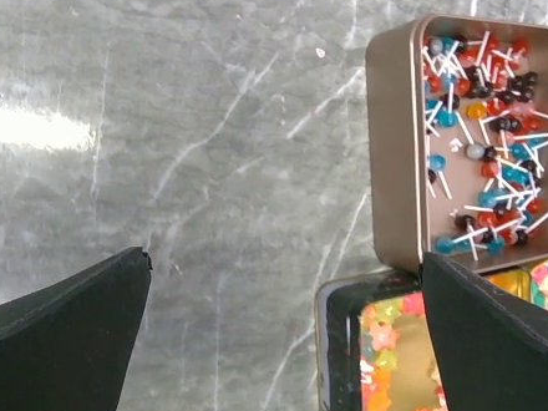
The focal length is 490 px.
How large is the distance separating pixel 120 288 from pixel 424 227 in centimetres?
24.3

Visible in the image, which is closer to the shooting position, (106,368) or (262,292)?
(106,368)

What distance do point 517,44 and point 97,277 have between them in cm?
41.8

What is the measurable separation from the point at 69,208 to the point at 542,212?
15.49 inches

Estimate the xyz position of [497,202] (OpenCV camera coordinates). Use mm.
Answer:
(197, -3, 418)

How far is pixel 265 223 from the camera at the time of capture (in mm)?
338

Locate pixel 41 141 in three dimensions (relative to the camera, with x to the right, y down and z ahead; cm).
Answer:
(-12.9, -3.6, 27.8)

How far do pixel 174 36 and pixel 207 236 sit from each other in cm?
12.7

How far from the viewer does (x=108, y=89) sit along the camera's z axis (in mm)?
291

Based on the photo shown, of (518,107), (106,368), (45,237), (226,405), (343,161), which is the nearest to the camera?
(106,368)

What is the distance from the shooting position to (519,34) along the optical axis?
0.377 meters

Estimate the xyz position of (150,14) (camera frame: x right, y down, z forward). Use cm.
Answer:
(-7.5, -11.6, 29.8)

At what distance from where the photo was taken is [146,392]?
311 millimetres

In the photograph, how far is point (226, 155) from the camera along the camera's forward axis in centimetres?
32.3

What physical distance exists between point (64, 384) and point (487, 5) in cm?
44.2

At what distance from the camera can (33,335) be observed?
0.089m

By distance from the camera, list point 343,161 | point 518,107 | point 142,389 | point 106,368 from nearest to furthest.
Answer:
point 106,368 → point 142,389 → point 343,161 → point 518,107

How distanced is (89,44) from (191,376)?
215mm

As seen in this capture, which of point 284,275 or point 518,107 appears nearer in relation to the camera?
point 284,275

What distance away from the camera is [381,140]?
354 mm

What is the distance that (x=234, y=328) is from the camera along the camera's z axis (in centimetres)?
33.3

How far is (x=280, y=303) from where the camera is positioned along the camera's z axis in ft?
1.138

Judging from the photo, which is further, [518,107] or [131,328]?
[518,107]
